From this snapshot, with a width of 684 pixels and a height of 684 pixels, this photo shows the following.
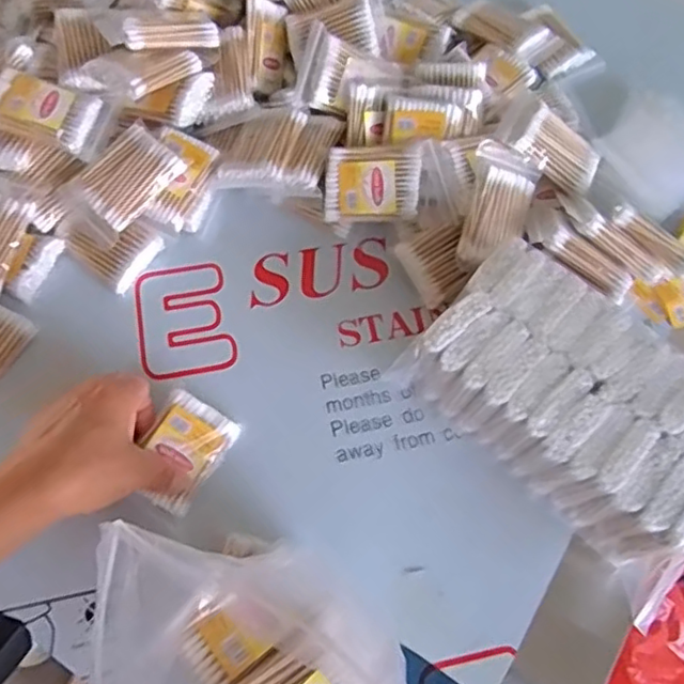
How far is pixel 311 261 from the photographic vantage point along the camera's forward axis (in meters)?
0.530

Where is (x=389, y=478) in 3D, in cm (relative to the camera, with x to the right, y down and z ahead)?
(3.4, 9.6, 46.2)

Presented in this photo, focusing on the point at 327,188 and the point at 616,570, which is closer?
the point at 616,570

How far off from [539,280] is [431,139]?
0.146 m

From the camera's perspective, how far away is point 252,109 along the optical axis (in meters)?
0.538

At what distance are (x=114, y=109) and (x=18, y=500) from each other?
1.069ft

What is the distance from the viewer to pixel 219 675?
1.057 feet

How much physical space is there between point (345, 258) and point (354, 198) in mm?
48

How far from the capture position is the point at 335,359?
1.631 feet

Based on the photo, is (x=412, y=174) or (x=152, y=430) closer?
(x=152, y=430)

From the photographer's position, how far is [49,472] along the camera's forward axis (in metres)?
0.352

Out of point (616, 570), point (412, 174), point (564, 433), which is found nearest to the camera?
point (564, 433)

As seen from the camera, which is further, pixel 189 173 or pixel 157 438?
pixel 189 173

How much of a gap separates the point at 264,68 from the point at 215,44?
4.5 centimetres

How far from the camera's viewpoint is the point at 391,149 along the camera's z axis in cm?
51.2

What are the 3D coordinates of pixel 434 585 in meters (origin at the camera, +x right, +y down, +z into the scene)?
(0.061, 0.161, 0.433)

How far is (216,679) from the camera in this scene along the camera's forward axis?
32.1 centimetres

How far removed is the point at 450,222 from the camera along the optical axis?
0.512m

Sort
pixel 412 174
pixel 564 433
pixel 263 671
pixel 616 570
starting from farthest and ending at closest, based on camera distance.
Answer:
pixel 412 174 > pixel 616 570 > pixel 564 433 > pixel 263 671

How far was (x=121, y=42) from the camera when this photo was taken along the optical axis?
0.503m

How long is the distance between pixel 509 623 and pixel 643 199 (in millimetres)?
355

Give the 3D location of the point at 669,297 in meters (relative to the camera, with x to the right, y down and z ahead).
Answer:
(0.262, -0.036, 0.525)

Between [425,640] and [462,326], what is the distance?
0.665 feet
